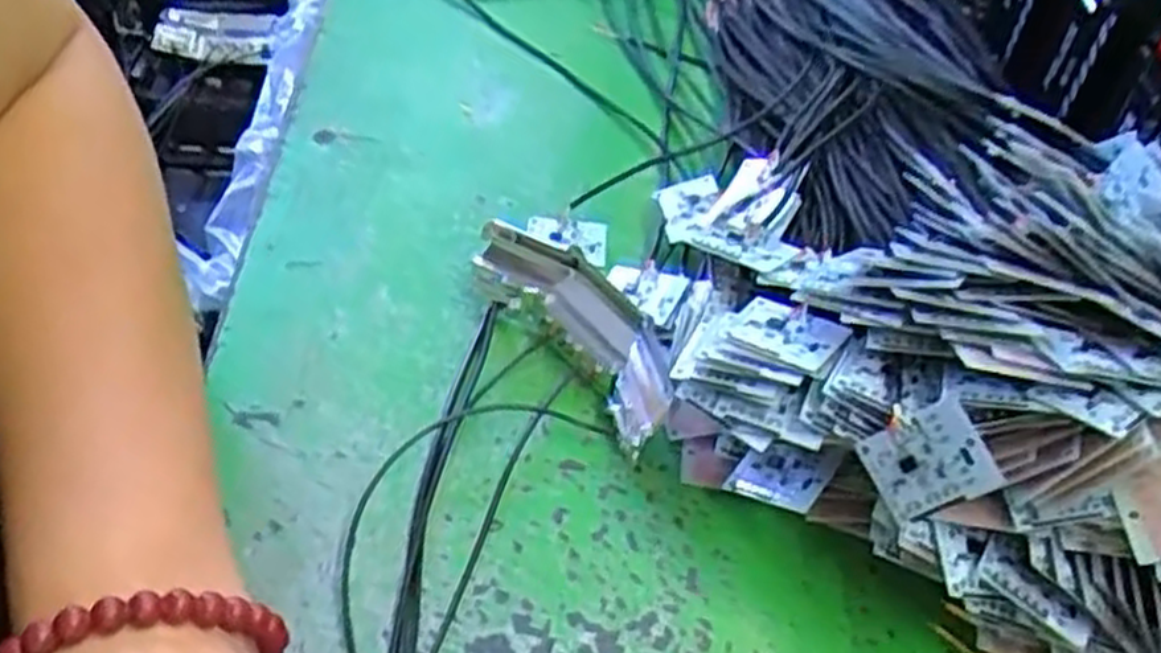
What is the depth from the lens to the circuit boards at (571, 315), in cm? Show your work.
Opposite edges: (491, 219), (662, 422)
True size parallel to the image plane ≈ 9.3 cm
Apparent size = √((662 − 491)² + (422 − 219)²) = 265 px
Focal length ≈ 1040 px
Distance = focal length × true size ÷ apparent size = 1040 × 9.3 ÷ 265 = 36.5 cm
